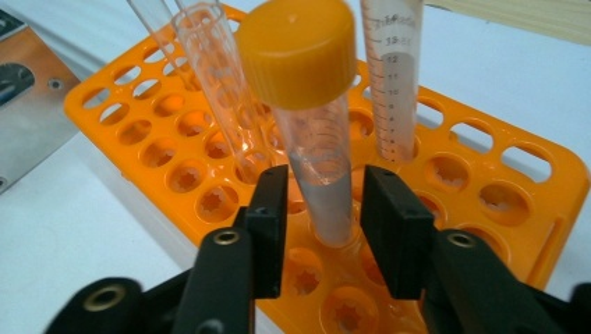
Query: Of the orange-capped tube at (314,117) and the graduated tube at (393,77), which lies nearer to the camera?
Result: The orange-capped tube
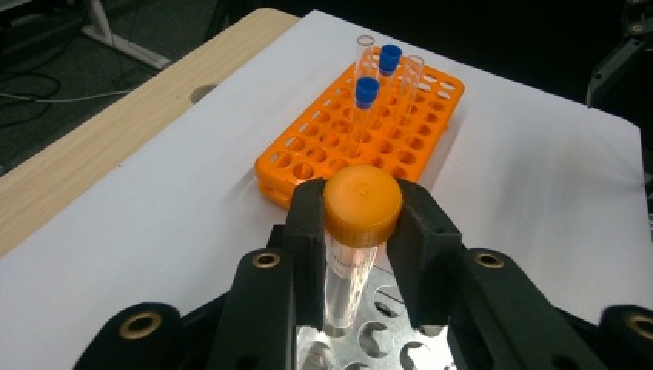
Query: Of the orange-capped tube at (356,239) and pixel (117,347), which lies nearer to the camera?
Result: Pixel (117,347)
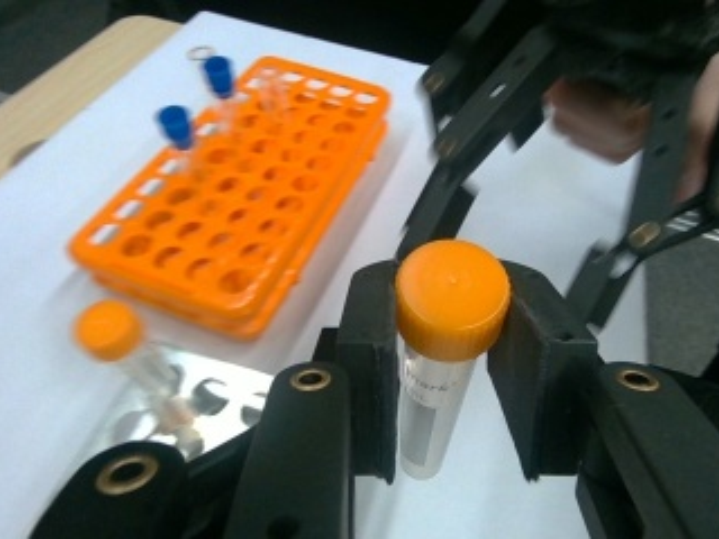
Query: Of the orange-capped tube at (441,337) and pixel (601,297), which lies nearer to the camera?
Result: The orange-capped tube at (441,337)
